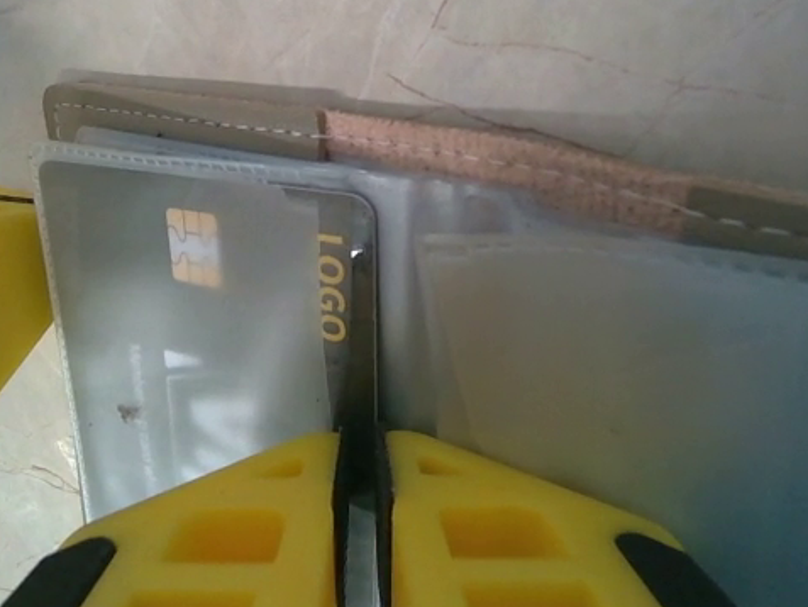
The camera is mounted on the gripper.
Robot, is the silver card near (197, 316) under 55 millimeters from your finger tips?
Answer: Yes
